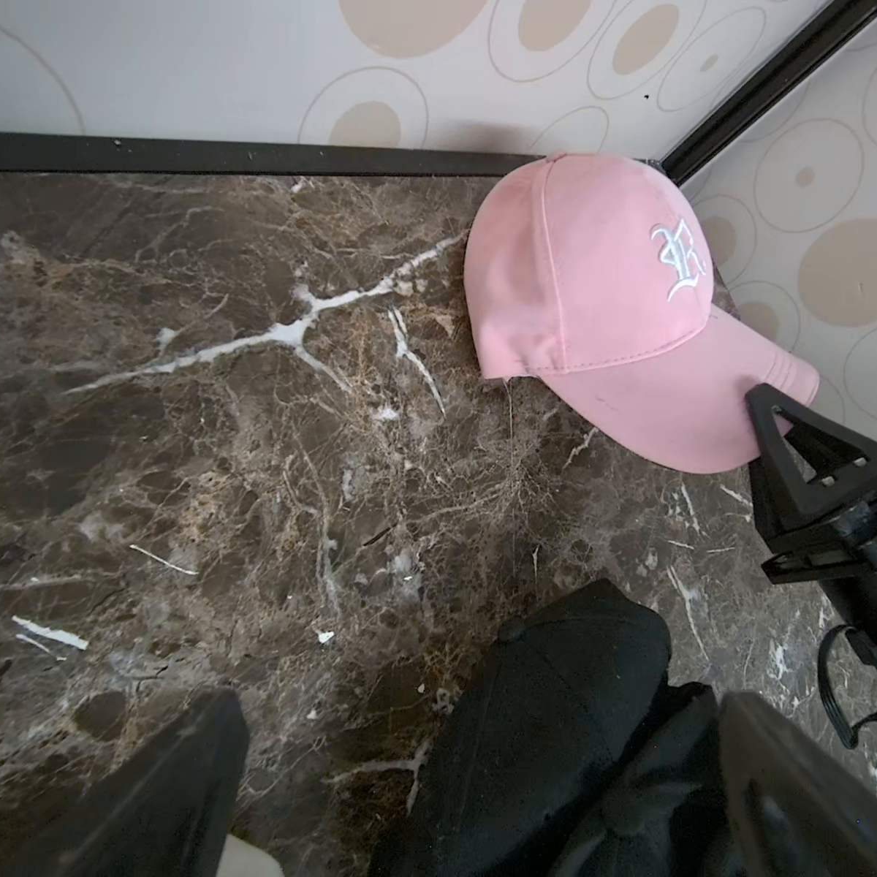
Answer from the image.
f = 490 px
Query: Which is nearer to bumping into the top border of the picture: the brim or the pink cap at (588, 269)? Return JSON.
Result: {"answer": "the pink cap"}
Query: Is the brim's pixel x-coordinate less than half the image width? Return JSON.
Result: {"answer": "no"}
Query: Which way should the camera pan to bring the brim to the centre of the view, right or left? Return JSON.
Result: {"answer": "right"}
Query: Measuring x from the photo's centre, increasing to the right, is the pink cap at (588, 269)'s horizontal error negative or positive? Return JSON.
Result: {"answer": "positive"}
